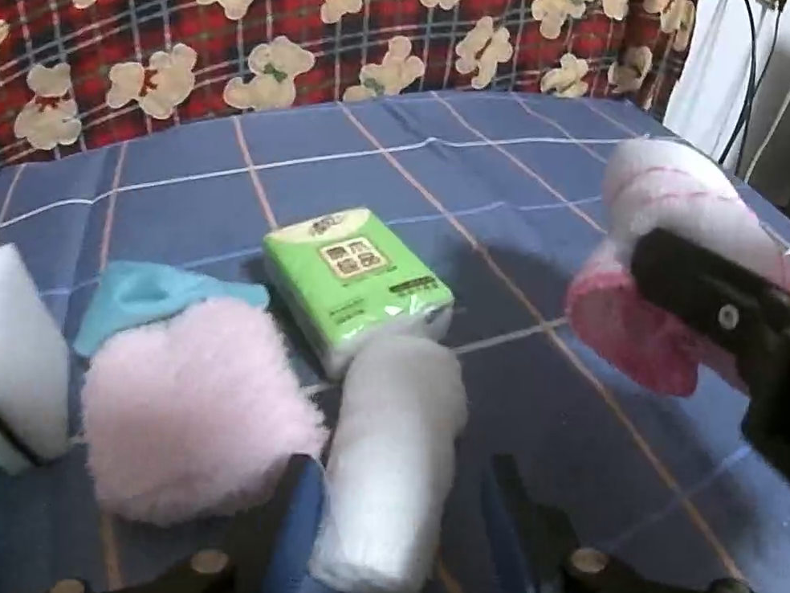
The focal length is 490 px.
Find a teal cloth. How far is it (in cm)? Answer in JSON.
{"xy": [151, 297], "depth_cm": 15.2}
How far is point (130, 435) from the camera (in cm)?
11.8
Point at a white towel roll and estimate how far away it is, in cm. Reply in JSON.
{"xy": [391, 476], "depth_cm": 11.3}
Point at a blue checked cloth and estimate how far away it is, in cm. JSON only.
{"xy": [495, 179], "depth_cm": 29.7}
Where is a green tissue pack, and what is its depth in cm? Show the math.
Position in the image: (355, 284)
Endpoints: (290, 310), (420, 259)
Apparent span = sqrt((420 - 290)**2 + (310 - 259)**2) = 140 px
Real span ~ 5.2 cm
Distance from the camera = focal length * real span / apparent span = 490 * 5.2 / 140 = 18.2 cm
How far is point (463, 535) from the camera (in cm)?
13.6
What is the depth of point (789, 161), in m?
0.654
